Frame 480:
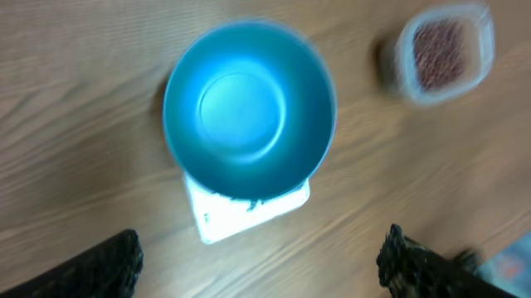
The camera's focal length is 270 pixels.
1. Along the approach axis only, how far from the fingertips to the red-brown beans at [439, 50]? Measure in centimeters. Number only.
34.9
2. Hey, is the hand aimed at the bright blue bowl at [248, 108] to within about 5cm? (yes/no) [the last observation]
yes
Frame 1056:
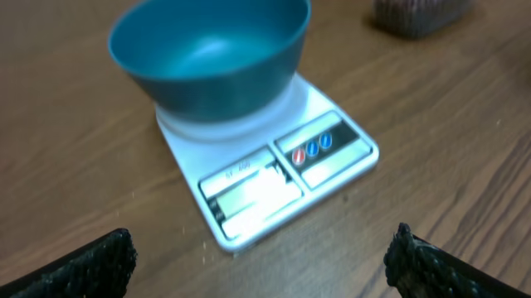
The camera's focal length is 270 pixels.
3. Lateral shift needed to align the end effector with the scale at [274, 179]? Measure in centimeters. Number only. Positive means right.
0.7
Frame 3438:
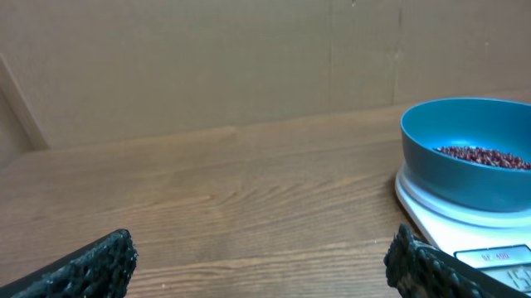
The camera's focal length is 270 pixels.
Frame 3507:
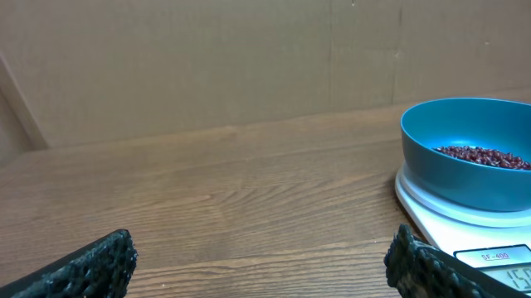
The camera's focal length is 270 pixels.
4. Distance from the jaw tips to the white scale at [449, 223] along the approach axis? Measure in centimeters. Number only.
14.5
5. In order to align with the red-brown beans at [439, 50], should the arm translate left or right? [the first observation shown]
right
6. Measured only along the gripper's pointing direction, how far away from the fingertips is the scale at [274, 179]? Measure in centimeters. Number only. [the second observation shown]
11.5
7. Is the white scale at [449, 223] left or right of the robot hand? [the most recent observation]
right
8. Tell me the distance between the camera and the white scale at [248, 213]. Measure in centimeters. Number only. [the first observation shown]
35.4
